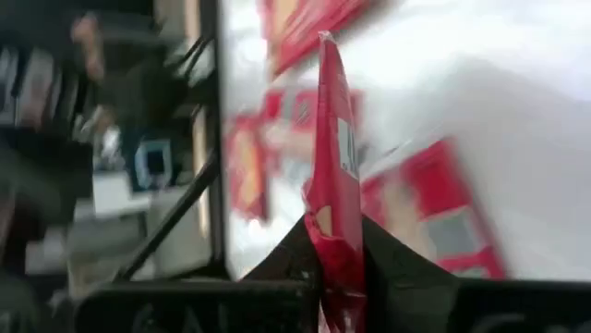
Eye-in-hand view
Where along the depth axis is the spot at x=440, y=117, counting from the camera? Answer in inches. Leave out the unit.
8.1

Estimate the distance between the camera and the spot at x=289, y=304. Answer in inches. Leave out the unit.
1.4

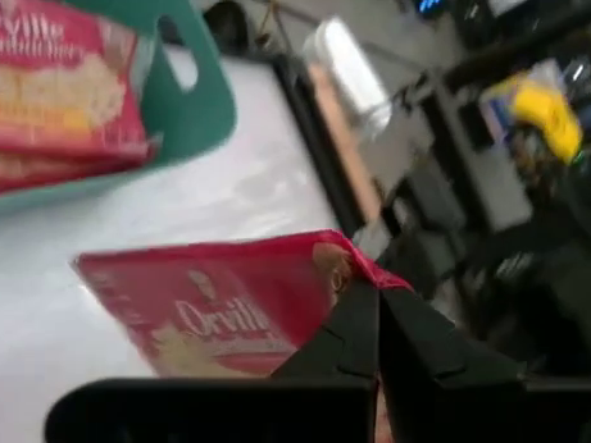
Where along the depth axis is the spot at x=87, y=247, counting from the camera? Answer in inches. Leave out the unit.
12.9

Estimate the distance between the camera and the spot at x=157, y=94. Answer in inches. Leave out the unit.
13.8

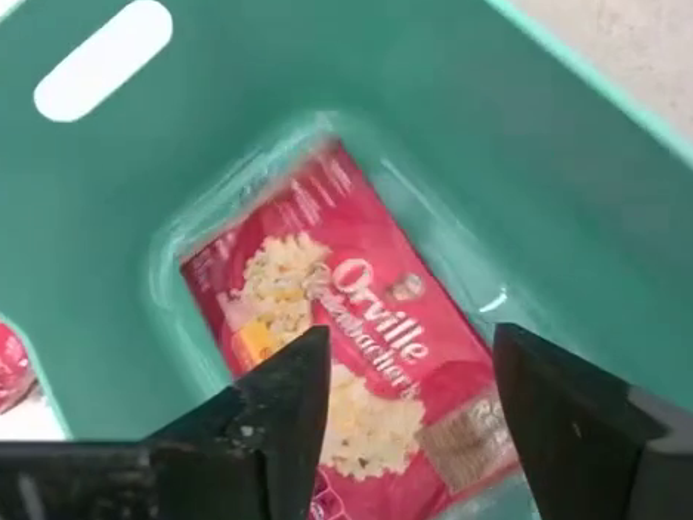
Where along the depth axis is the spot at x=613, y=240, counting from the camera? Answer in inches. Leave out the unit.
5.0

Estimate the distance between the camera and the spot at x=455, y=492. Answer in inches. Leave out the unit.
7.1

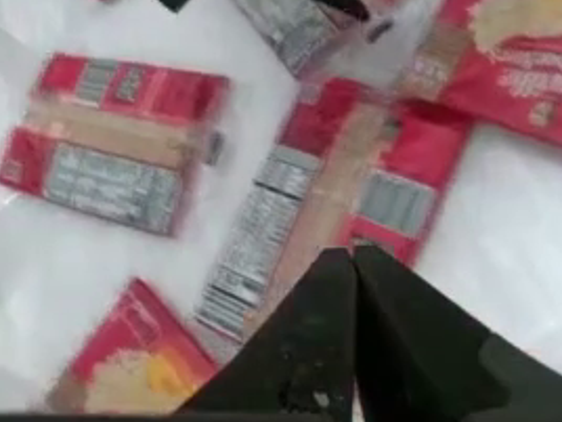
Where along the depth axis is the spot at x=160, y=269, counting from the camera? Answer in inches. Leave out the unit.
16.1

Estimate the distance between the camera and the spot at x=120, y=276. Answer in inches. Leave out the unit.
16.6

